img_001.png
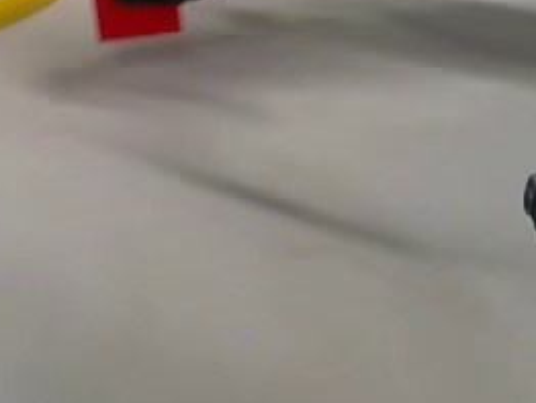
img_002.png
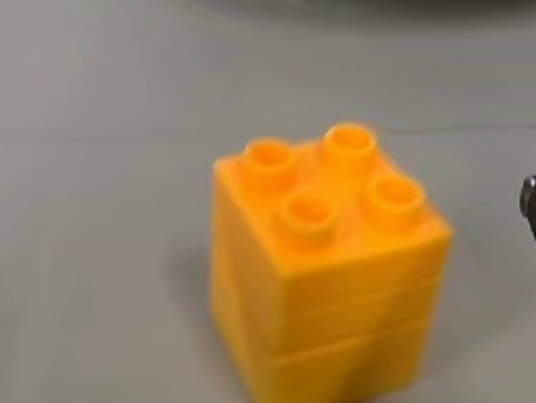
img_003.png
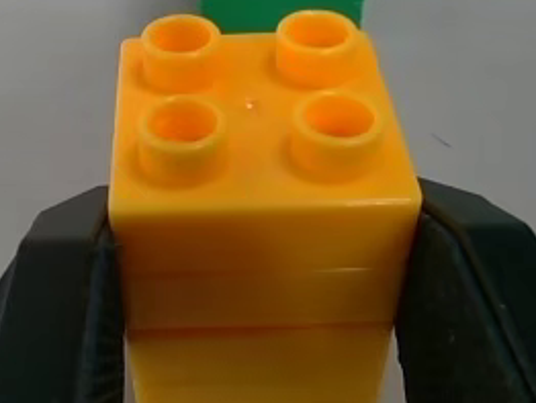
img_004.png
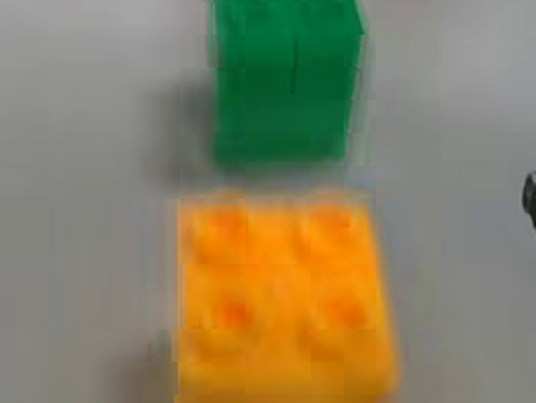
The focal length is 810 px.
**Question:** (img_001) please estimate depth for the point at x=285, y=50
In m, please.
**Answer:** Around 0.32 m.

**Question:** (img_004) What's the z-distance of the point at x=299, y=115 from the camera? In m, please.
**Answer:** The point at x=299, y=115 sits about 0.17 m away.

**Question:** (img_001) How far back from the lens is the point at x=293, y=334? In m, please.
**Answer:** That's 0.19 m.

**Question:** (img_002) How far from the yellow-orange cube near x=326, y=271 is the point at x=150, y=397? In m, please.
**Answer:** About 0.04 m.

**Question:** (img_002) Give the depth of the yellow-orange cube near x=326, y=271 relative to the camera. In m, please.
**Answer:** Close to 0.12 m.

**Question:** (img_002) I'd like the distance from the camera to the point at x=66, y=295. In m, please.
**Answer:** Maybe 0.16 m.

